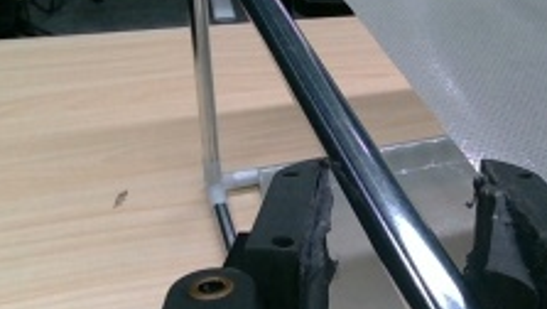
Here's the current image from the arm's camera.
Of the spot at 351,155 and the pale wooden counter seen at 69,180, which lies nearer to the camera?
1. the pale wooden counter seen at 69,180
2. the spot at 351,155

2

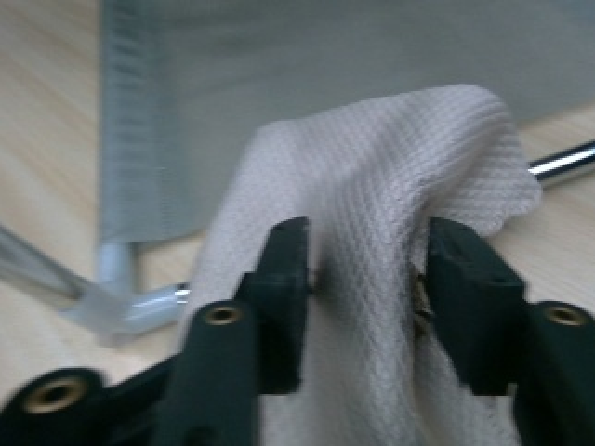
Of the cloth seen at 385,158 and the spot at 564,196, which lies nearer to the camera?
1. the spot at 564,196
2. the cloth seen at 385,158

2

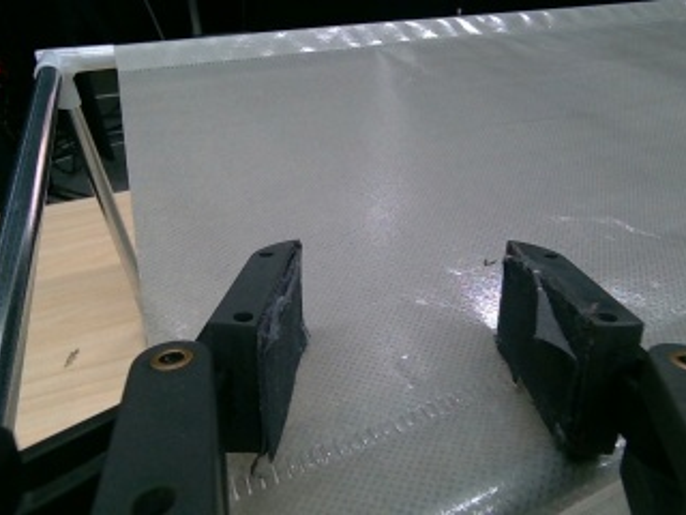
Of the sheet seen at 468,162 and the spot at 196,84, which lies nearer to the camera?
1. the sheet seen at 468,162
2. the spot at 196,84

1

